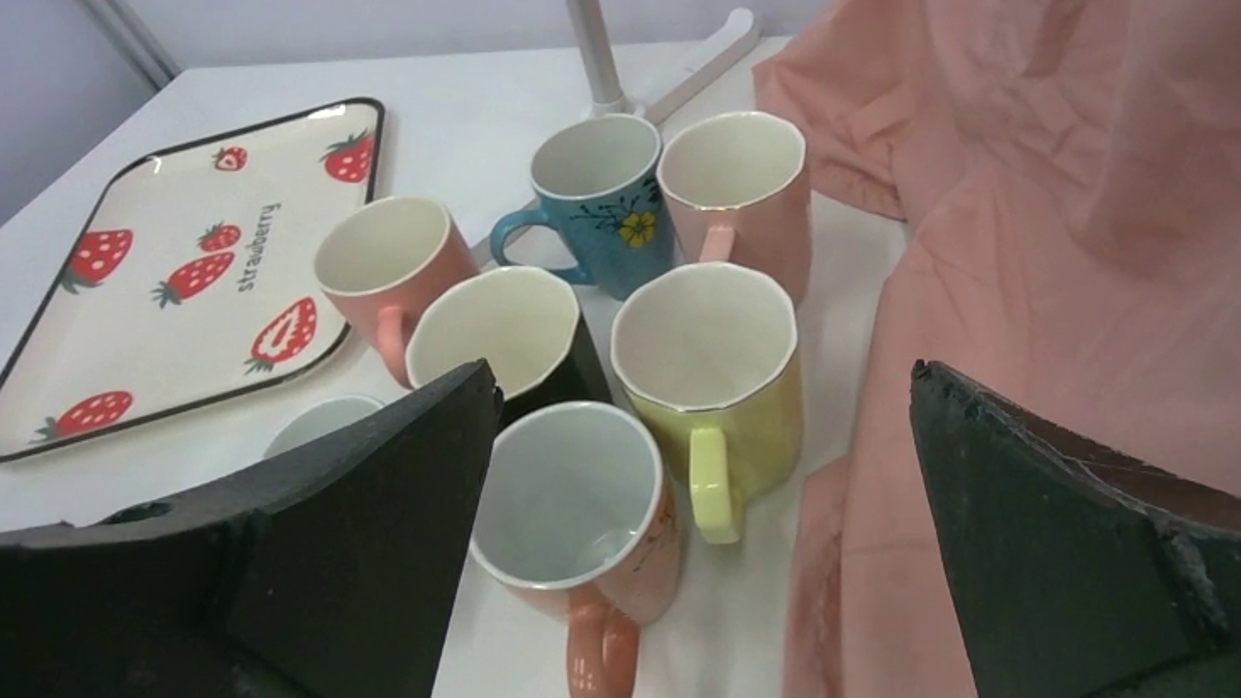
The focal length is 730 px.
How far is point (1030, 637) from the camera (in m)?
0.09
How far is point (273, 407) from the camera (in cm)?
47.8
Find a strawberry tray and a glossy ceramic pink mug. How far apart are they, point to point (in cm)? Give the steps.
Strawberry tray: pixel (185, 317), depth ≈ 55.0 cm
Glossy ceramic pink mug: pixel (395, 256), depth ≈ 44.4 cm
Offset across the image ≈ 21.0 cm
Depth offset = 55.0 − 44.4 = 10.6 cm
Distance = √(offset across the image² + depth offset²) = √(21.0² + 10.6²) = 23.5 cm
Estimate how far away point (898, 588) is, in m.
0.30
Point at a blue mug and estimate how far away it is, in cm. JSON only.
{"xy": [593, 165], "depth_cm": 45.7}
